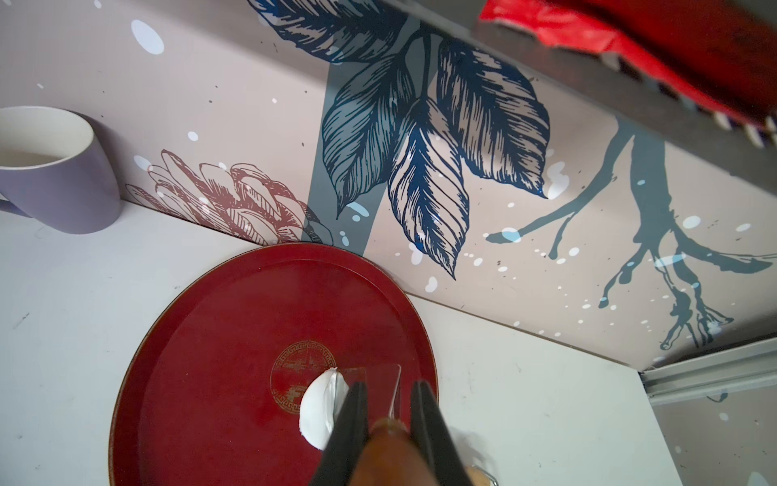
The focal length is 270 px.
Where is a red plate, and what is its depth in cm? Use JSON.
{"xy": [298, 309], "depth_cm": 33.9}
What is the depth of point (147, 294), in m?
0.297
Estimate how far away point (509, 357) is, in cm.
40.7
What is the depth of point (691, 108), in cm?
7.2
